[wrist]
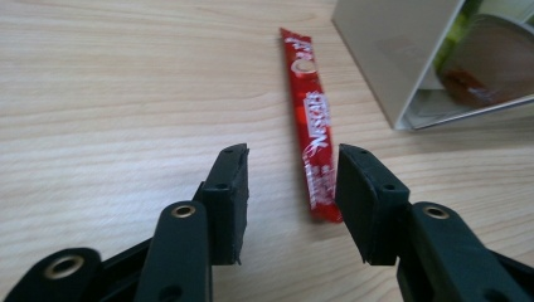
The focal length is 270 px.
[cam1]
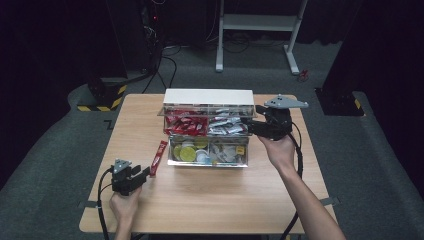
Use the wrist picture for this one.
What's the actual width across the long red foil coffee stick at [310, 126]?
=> Probably around 2 cm.
